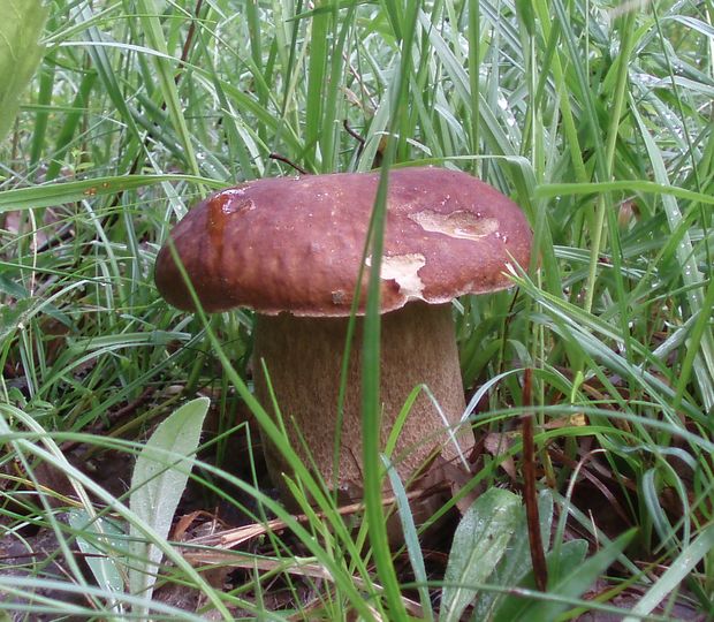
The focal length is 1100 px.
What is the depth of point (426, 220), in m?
0.386
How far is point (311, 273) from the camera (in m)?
0.369
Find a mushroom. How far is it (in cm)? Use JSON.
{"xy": [318, 288], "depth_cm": 36.9}
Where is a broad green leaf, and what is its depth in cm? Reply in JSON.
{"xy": [161, 487], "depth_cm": 35.3}
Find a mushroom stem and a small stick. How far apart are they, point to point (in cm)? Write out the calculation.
Mushroom stem: at (319, 389), depth ≈ 42.5 cm
Small stick: at (532, 487), depth ≈ 29.9 cm
Gap in the image plane ≈ 6.5 cm
Depth gap = 42.5 − 29.9 = 12.6 cm
Total distance = √(gap in the image plane² + depth gap²) = √(6.5² + 12.6²) = 14.2 cm
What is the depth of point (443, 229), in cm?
38.6
